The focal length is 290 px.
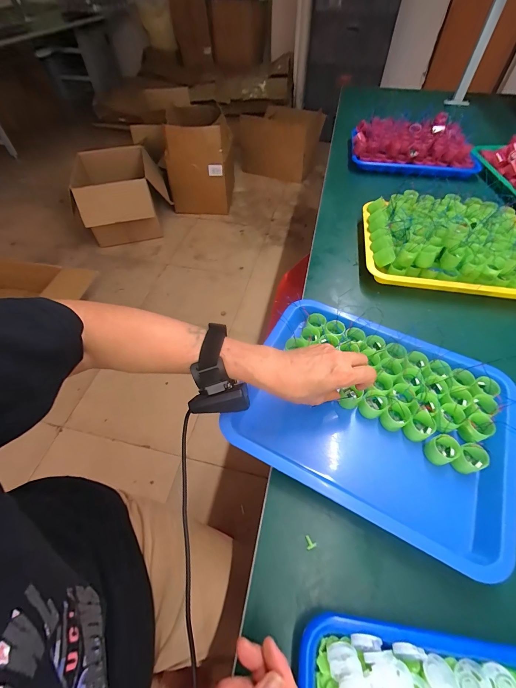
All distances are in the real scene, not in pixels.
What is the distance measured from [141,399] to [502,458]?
116.3 cm

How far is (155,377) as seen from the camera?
1.230 m

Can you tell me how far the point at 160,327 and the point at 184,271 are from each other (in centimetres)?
144.3

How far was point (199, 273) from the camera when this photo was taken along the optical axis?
65.24 inches

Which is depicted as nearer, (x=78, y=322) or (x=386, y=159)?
(x=78, y=322)

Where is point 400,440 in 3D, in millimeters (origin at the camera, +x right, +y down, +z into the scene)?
(186, 126, 385)

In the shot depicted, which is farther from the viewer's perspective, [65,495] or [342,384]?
[65,495]

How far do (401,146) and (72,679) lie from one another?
3.466ft

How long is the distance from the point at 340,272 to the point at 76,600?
57.9 centimetres

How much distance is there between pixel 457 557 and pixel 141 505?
0.425 m

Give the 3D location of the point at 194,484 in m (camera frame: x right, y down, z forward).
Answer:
(-0.215, 0.481, 1.006)

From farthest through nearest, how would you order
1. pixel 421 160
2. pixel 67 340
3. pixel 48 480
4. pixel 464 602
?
pixel 421 160 > pixel 48 480 > pixel 464 602 > pixel 67 340

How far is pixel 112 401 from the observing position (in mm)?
1187

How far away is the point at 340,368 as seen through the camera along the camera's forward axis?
323 millimetres

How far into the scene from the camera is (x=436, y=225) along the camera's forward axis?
544 millimetres

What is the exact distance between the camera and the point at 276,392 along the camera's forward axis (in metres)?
0.331

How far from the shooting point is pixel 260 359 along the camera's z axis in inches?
13.07

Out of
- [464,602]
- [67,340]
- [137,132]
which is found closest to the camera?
[67,340]

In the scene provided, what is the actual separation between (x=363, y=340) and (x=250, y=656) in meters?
0.364

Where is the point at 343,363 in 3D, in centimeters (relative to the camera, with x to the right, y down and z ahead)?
(9.6, 2.2, 33.0)

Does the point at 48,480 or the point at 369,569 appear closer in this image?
the point at 369,569

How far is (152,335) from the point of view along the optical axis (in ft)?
1.018

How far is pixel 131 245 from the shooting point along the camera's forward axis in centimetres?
181.6
